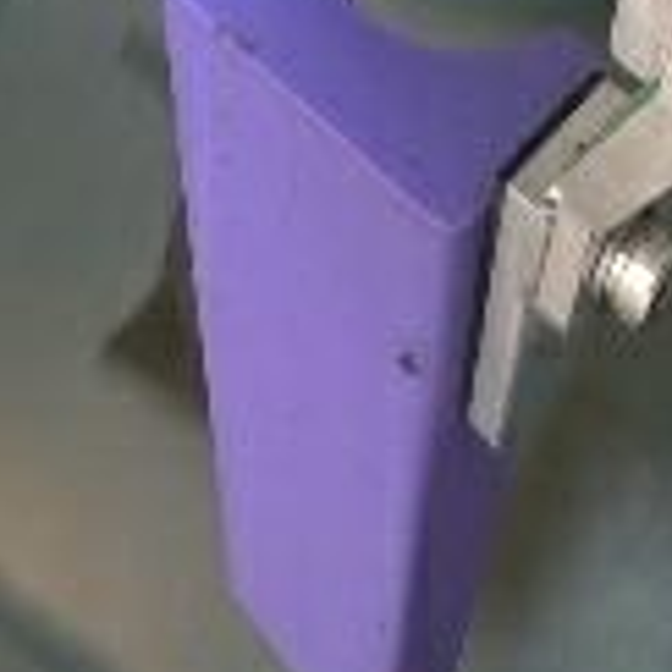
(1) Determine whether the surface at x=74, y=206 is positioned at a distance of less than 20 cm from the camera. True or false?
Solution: False
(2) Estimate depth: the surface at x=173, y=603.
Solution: Estimated at 41.5 cm.
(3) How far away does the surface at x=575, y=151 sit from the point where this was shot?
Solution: Close to 10.6 cm.
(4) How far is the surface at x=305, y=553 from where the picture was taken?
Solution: The surface at x=305, y=553 sits about 18.7 cm away.
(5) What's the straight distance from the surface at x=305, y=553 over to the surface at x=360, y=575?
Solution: approx 1.8 cm
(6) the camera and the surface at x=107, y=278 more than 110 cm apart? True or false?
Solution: False
